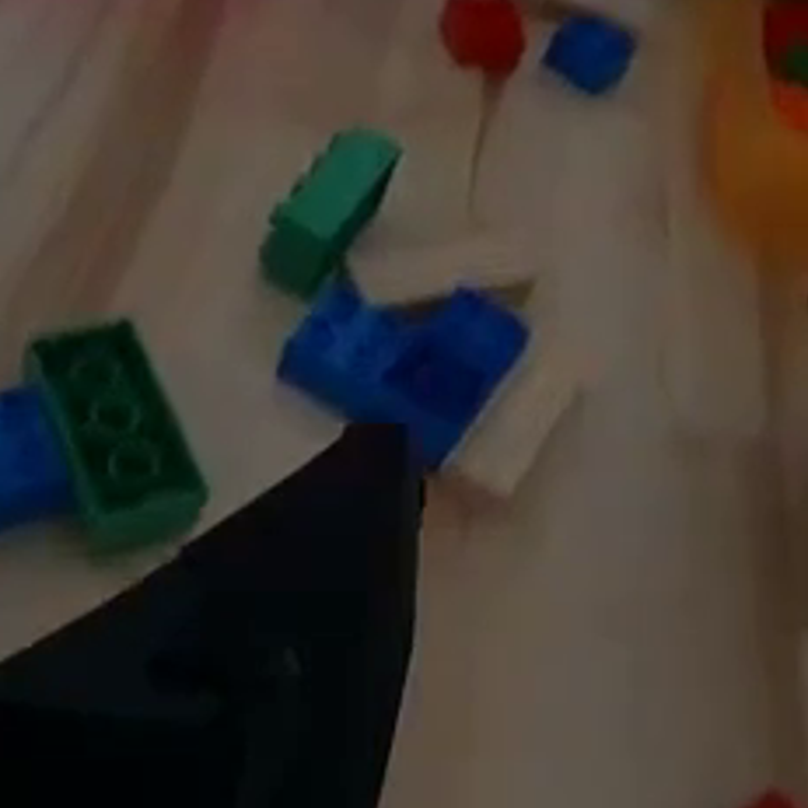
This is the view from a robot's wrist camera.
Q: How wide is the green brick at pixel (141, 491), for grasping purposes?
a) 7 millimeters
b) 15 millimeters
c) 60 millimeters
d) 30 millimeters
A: d
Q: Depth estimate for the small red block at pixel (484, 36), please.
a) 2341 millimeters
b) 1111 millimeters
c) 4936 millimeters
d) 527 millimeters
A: d
